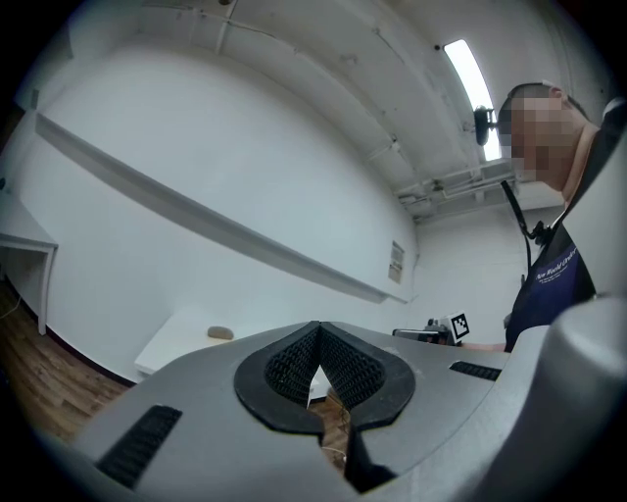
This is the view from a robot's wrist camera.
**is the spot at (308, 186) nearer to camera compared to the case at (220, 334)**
no

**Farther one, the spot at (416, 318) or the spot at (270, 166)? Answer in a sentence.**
The spot at (416, 318) is deeper.

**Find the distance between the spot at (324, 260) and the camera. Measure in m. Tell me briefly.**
Approximately 1.36 meters.

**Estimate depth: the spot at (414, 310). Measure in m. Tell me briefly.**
Approximately 2.24 meters.

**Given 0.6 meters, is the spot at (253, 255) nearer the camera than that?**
no

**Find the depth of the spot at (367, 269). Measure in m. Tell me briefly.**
Estimated at 1.72 meters.

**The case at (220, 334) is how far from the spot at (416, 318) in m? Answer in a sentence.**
I get 2.80 meters.

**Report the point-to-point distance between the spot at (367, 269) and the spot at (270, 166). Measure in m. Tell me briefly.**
About 1.49 meters, straight-line.

